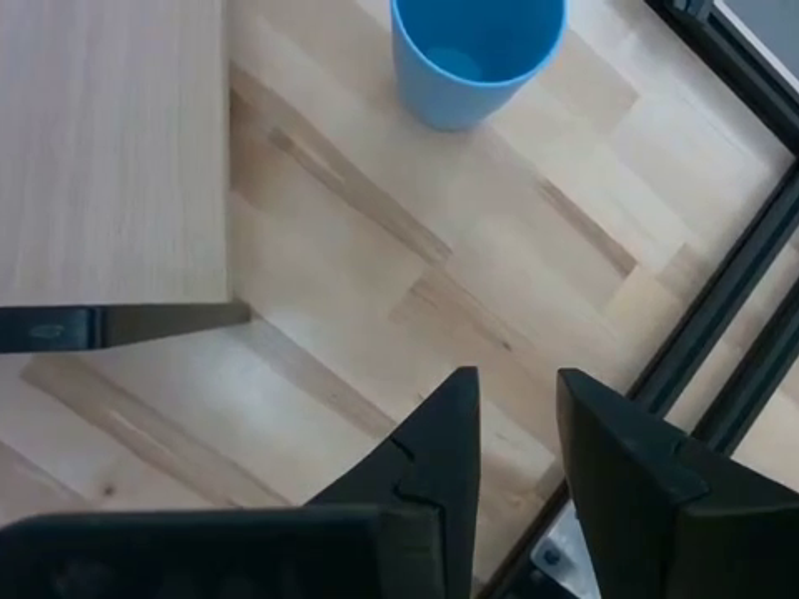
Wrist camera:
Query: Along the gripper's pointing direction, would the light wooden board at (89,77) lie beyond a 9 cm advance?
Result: yes
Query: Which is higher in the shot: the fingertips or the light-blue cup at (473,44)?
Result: the light-blue cup at (473,44)
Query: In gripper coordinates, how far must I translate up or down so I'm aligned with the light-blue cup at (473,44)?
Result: 8.4 cm up
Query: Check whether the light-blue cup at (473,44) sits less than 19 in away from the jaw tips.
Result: yes
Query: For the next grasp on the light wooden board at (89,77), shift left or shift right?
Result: left
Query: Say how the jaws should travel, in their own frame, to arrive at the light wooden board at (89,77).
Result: 19.3 cm to the left, 6.4 cm up, 17.4 cm forward
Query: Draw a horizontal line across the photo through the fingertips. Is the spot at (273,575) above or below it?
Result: below
